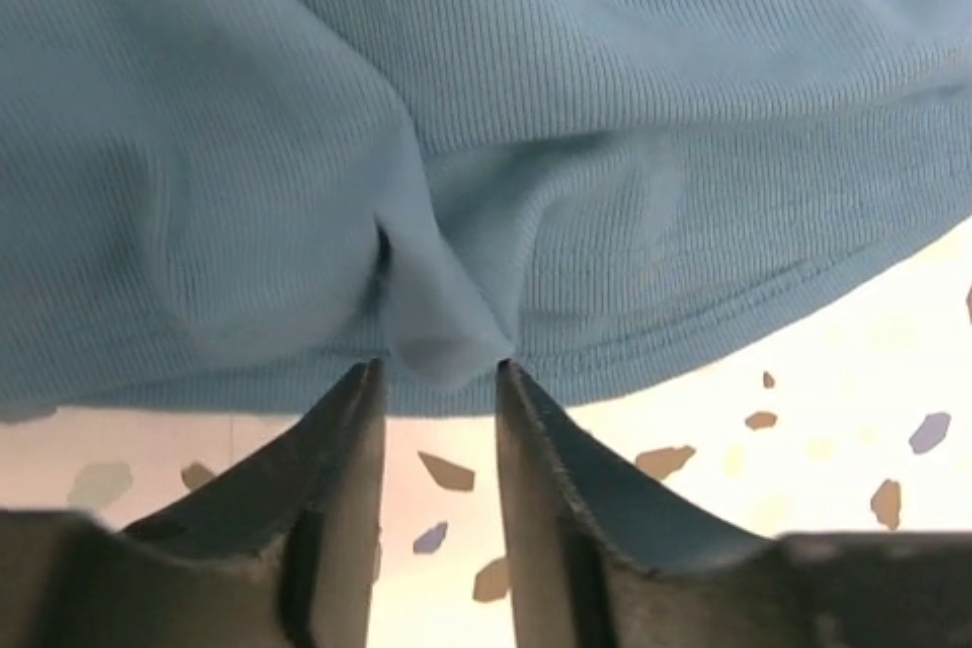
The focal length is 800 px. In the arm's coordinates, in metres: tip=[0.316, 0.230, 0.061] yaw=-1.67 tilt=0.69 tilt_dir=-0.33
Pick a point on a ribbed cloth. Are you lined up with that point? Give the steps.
Ribbed cloth: at (197, 98)
Going straight down, the gripper lands at: (419, 349)
Offset right in the image ≈ -0.044 m
Offset up in the image ≈ 0.053 m
Image right, in the arm's axes = (cos(yaw), sin(yaw)) = (cos(-1.67), sin(-1.67)) = (-0.099, -0.995)
Image up, in the arm's axes = (-sin(yaw), cos(yaw)) = (0.995, -0.099)
Move = offset right × image right + offset up × image up = -0.044 × (-0.099, -0.995) + 0.053 × (0.995, -0.099) = (0.057, 0.039) m
New position = tip + move = (0.316, 0.230) + (0.057, 0.039) = (0.373, 0.269) m
Length of the move = √(0.057² + 0.039²) = 0.069 m
Lined up (within 0.02 m)? 0.069 ≥ 0.02, so no
